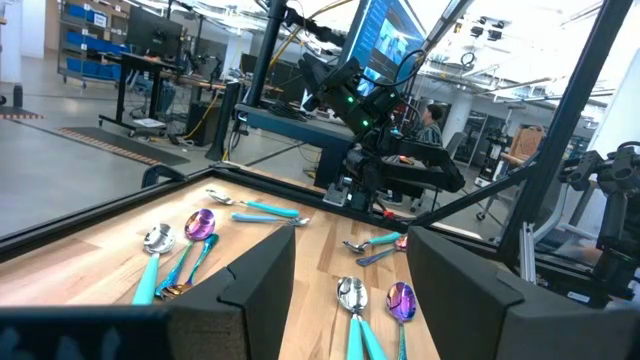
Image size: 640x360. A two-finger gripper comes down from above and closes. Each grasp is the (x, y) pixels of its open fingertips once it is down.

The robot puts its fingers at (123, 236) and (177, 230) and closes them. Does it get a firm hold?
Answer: No

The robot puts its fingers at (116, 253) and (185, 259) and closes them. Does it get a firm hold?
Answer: No

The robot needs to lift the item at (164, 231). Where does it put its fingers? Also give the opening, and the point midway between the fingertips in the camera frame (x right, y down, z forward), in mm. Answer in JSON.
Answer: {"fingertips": [[129, 245], [184, 238]], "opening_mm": 73, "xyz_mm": [-231, 82, 453]}

